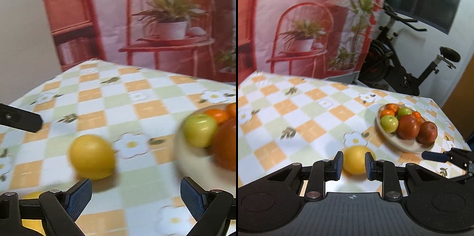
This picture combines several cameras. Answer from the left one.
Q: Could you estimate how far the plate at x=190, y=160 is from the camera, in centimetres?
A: The camera is 24.4 cm from the plate at x=190, y=160.
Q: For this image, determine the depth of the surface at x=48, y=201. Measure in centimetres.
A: The depth is 8.3 cm.
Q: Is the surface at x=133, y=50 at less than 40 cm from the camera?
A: No
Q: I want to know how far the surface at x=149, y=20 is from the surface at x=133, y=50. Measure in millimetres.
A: Close to 154 mm.
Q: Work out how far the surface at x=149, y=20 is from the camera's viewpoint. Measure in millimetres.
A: 815 mm or so.
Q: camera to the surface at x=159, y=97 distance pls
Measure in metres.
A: Around 0.404 m.
